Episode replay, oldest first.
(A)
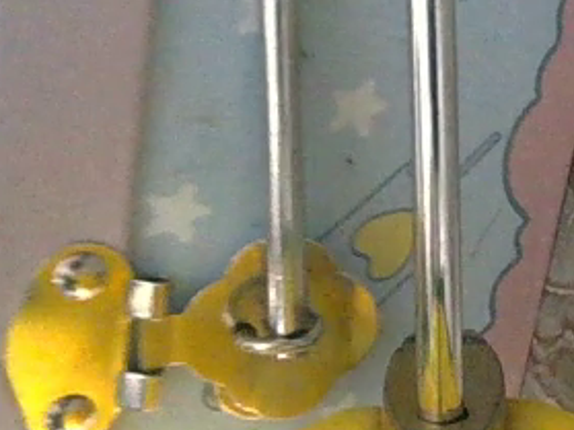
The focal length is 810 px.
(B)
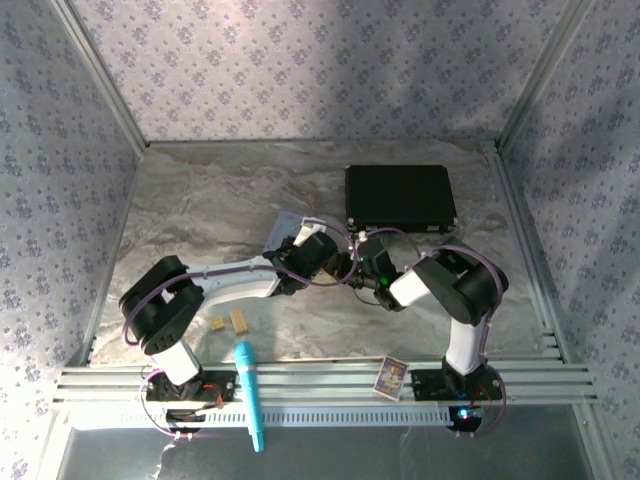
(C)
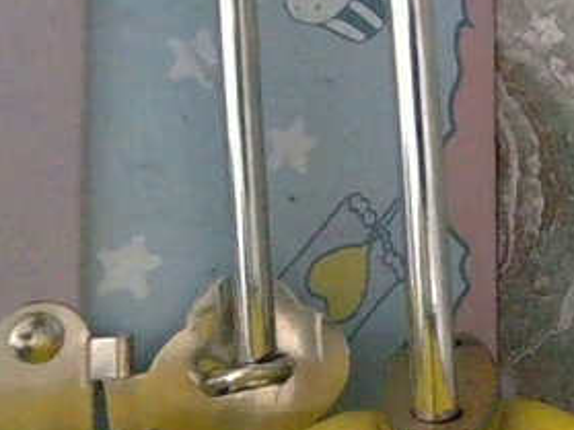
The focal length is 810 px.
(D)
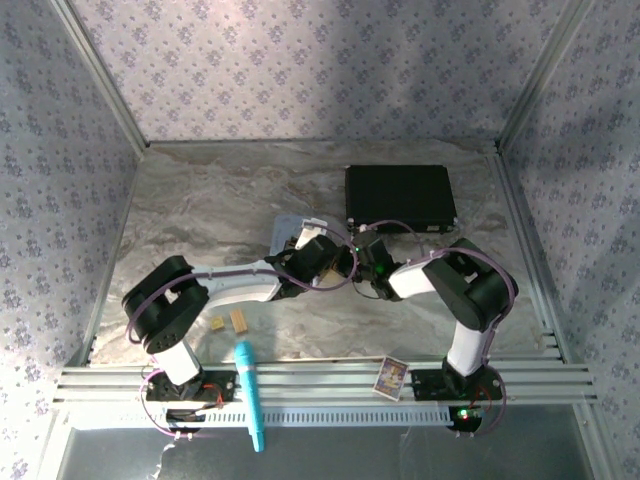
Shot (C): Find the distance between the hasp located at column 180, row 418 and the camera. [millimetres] I'd say 88 millimetres.
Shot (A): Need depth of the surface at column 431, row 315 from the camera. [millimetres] The surface at column 431, row 315 sits about 73 millimetres away.
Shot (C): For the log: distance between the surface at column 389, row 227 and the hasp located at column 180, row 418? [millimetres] Close to 34 millimetres.
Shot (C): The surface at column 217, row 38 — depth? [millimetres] Looks like 91 millimetres.
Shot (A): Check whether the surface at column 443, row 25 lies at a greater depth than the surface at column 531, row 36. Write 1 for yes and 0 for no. 0
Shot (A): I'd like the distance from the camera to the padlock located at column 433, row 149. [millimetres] Roughly 70 millimetres from the viewpoint.
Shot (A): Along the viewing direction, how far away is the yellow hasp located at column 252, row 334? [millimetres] About 91 millimetres.
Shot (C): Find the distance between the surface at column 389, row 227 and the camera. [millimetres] The depth is 102 millimetres.
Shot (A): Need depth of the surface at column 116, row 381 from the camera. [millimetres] That's 91 millimetres.
